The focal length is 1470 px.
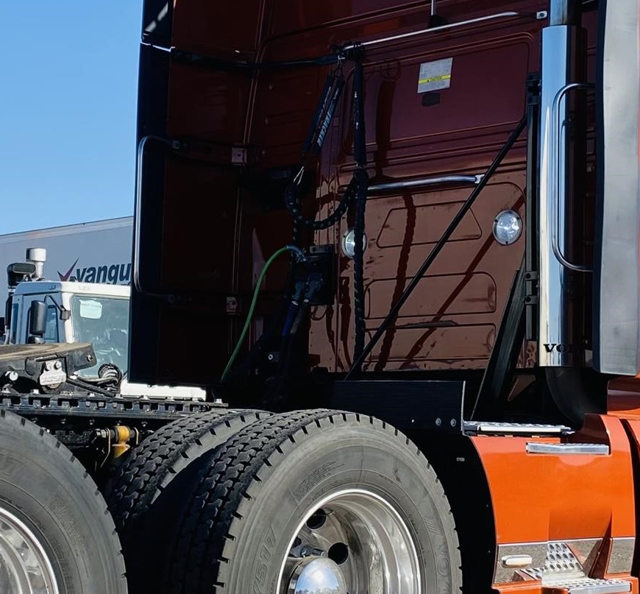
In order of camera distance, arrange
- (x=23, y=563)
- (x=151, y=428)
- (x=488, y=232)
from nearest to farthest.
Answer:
(x=23, y=563) < (x=151, y=428) < (x=488, y=232)

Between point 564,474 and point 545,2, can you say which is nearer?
point 564,474

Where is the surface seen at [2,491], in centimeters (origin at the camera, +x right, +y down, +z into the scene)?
(-73, 44, 348)

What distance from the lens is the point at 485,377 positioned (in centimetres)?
526

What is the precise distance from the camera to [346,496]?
424cm

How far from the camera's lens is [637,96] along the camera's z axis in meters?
4.99

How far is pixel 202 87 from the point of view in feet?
21.8

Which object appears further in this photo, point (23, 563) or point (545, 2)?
point (545, 2)

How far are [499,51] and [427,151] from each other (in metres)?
0.50

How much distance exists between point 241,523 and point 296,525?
0.20 meters

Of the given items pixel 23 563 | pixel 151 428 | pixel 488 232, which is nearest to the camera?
pixel 23 563

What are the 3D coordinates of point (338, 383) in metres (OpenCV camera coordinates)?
(0.06, 0.29, 4.99)

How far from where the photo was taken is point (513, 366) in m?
5.24

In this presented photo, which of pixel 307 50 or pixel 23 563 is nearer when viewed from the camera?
pixel 23 563

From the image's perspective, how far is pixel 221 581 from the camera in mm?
3875

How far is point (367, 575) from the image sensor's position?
4.41 meters

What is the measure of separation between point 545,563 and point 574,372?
2.19ft

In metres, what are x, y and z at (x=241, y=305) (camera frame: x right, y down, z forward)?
(-0.35, 0.04, 6.74)

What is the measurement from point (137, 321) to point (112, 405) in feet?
7.36

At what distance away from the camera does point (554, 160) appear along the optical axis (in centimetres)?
496

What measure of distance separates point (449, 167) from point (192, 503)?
2.30m

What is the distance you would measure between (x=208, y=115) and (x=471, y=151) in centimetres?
143

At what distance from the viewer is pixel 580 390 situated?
5.04 m
